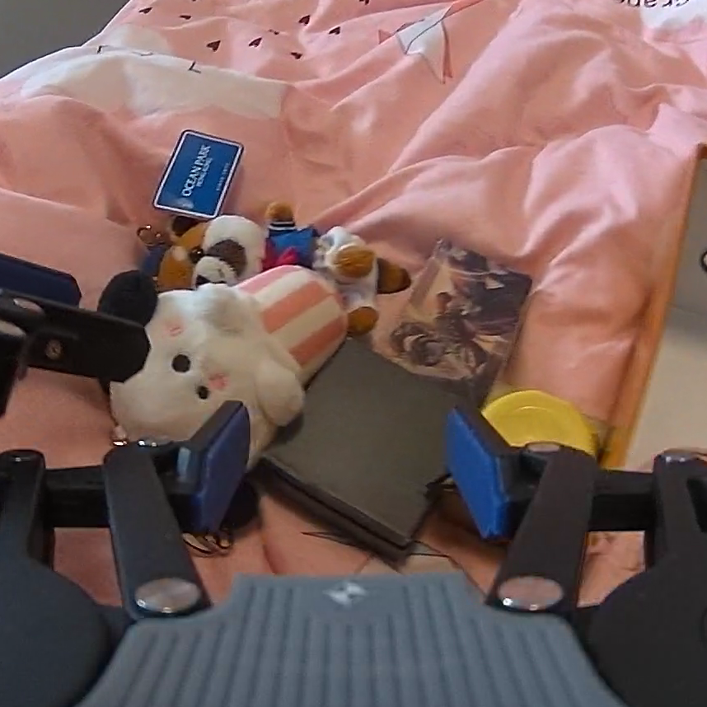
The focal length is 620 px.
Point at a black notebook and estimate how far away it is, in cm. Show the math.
Pixel: (369, 431)
Opposite edges: (326, 526), (403, 367)
Apparent span = sqrt((403 - 326)^2 + (526 - 367)^2) = 177 px
Physical span: about 7.9 cm
Distance from the camera = focal length * physical span / apparent span = 620 * 7.9 / 177 = 27.7 cm
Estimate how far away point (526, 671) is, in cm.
4.4
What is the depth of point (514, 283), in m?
0.33
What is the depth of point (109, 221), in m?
0.31
